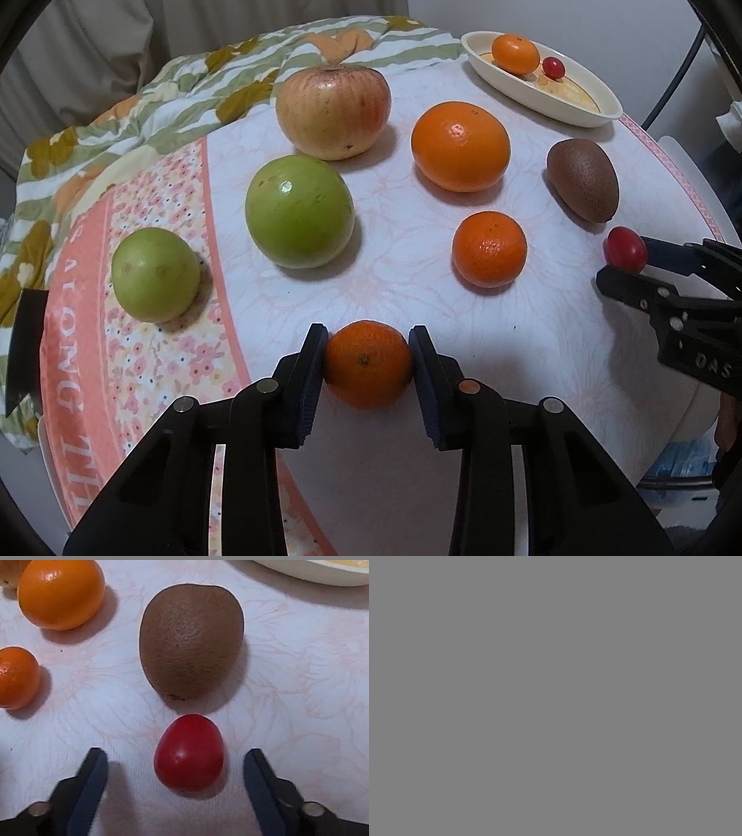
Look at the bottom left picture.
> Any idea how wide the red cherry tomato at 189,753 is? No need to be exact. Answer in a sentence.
That'd be about 1 in.
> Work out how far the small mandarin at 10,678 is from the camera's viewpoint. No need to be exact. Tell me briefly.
Roughly 5 in from the viewpoint.
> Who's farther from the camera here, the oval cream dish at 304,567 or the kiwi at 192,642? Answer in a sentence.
It would be the oval cream dish.
